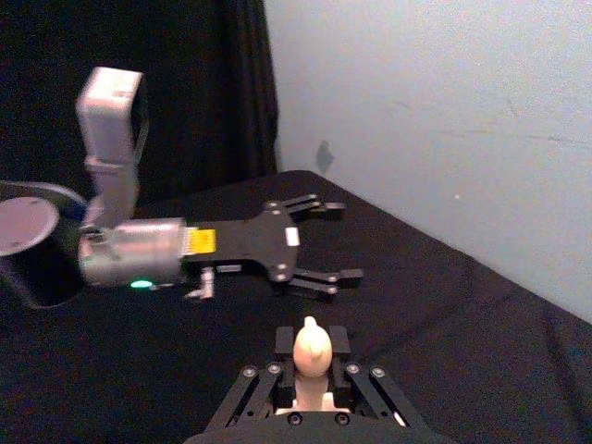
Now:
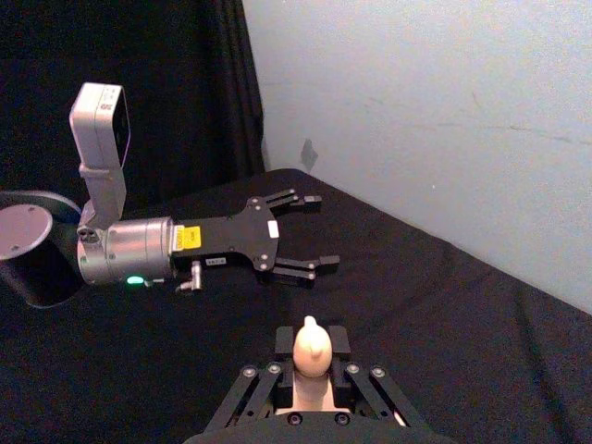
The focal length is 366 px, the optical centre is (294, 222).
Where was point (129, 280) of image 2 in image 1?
[134, 284]
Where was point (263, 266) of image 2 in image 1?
[280, 277]
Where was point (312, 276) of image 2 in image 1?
[333, 290]
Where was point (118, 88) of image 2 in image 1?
[137, 74]
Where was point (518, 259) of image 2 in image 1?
[549, 278]
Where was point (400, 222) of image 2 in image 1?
[419, 232]
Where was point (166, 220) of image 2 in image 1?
[178, 221]
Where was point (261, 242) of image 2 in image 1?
[279, 250]
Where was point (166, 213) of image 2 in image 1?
[178, 213]
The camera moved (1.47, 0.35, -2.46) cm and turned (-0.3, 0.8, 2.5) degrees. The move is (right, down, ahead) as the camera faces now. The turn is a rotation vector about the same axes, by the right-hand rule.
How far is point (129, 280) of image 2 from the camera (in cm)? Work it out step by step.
Match in image 1: (134, 284)
Lens distortion: small
Corrected for the turn = (134, 284) rotated by (0.3, -0.8, -2.5) degrees = (131, 289)
Shift in y = 289 - 280 = 9 px, too small to triangulate
Depth ≈ 31.7 cm
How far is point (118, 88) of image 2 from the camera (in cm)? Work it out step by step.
Match in image 1: (137, 74)
Lens distortion: small
Corrected for the turn = (137, 74) rotated by (0.3, -0.8, -2.5) degrees = (124, 78)
Shift in y = 78 - 88 = -10 px
Pixels from centre = 78 - 222 = -144 px
Depth = (focal length × move down - pixels from centre × move ahead) / shift = (366 × 0.35 - (-144) × (-2.46)) / (-10) = (128.1 - 354.24) / (-10) = -226.14 / (-10) = 22.6 cm
